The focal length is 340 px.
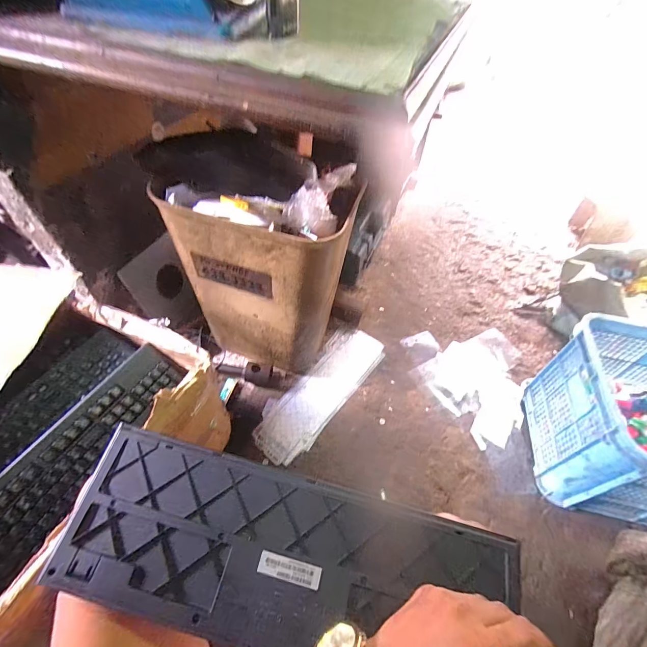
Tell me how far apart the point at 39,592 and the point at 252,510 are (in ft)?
0.841

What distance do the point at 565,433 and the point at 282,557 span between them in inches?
29.32

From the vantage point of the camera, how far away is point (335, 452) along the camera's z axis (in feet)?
2.791

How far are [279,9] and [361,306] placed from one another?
839 millimetres

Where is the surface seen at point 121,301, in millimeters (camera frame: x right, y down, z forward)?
(-518, -56, 875)

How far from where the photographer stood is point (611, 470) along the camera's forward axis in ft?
2.164

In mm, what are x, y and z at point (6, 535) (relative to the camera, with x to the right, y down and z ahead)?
(-409, 274, 441)

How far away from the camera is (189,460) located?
37.2cm

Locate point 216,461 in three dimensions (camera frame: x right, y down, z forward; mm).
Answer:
(-117, 151, 374)

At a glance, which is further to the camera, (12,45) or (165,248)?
(165,248)

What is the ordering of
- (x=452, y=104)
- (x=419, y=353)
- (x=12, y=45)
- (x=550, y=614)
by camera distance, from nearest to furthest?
1. (x=12, y=45)
2. (x=550, y=614)
3. (x=419, y=353)
4. (x=452, y=104)

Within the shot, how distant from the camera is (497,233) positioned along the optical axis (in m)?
1.507

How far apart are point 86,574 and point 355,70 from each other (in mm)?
549

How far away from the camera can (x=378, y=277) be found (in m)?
1.249

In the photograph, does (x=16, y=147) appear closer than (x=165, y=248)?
Yes

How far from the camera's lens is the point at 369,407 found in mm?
940

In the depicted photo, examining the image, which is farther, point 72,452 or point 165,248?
point 165,248

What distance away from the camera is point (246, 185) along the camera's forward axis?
64.0 centimetres

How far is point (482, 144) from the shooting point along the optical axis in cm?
207.0

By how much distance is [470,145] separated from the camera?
2.031 m

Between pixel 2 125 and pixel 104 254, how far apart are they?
0.309 metres

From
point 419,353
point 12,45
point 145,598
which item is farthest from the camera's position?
point 419,353

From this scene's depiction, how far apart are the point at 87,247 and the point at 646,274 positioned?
1620 millimetres
